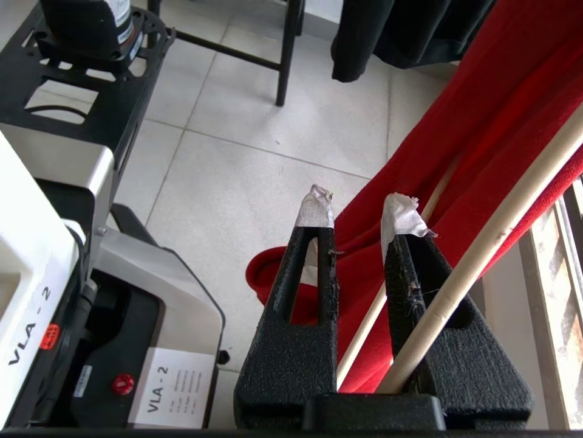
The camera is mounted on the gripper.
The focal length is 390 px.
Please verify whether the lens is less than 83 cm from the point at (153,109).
No

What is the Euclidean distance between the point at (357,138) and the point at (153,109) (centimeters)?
64 cm

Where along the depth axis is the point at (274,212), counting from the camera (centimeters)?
108 cm

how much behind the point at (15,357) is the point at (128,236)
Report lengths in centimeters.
40 cm

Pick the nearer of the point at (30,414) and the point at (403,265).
The point at (403,265)

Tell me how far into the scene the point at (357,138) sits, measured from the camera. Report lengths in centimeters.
129 cm

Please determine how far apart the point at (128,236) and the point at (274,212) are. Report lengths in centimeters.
44 cm

